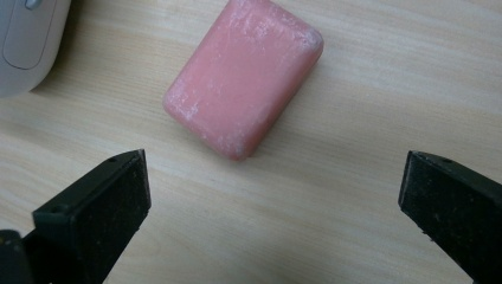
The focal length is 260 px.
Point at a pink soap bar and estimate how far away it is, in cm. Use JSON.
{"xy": [236, 85], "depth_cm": 12.5}
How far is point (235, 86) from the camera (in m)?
0.125
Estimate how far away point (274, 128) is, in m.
0.151
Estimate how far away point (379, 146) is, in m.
0.141
